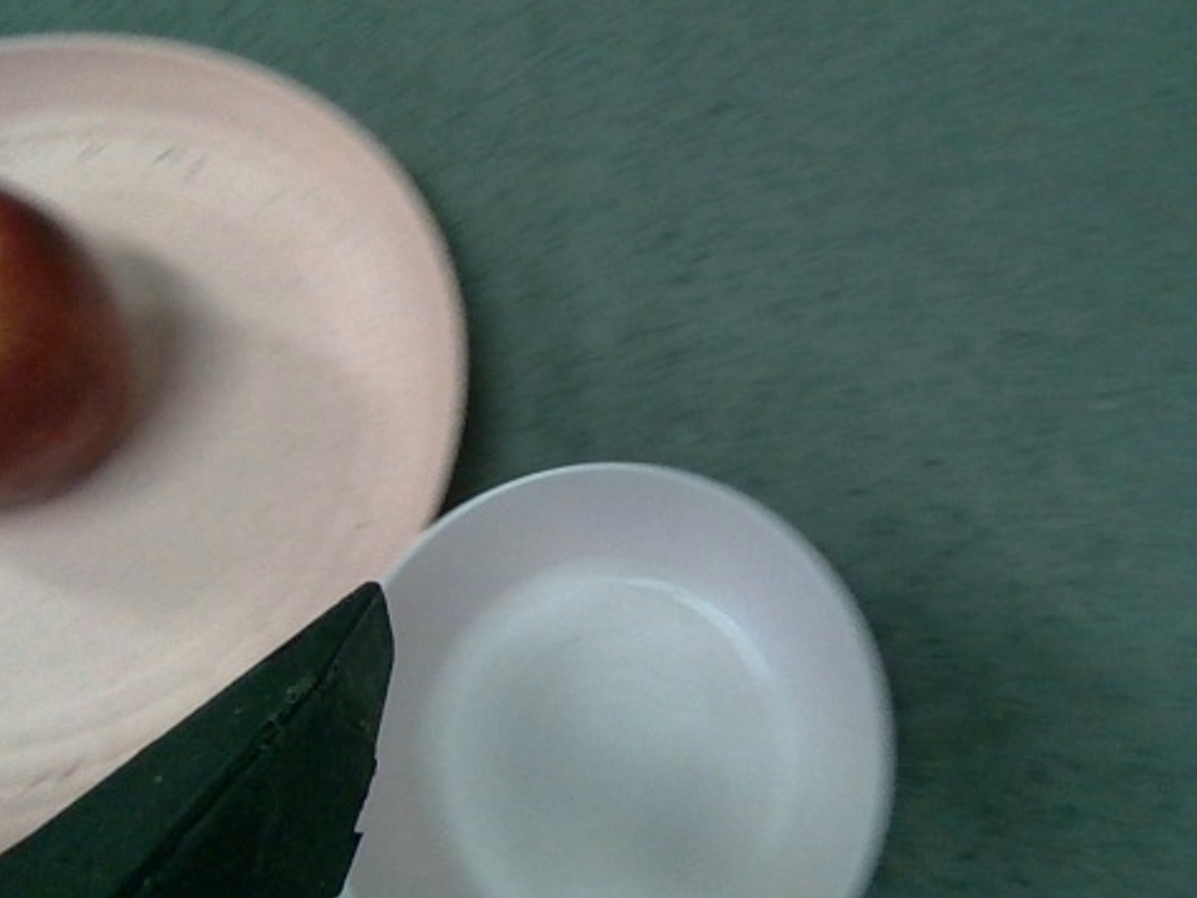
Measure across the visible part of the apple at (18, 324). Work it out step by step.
Actual size ≈ 7.0 cm
Edges: (18, 198), (18, 502)
Apparent size = 502 - 198 = 304 px
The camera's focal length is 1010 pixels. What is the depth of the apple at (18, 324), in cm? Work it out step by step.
Distance from the camera = focal length · actual size / apparent size = 1010 · 7.0 / 304 = 23.3 cm
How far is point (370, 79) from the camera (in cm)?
33.6
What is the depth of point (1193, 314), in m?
0.326
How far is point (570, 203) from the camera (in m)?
0.323
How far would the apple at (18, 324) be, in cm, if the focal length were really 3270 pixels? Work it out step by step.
Distance from the camera = focal length · actual size / apparent size = 3270 · 7.0 / 304 = 75.3 cm
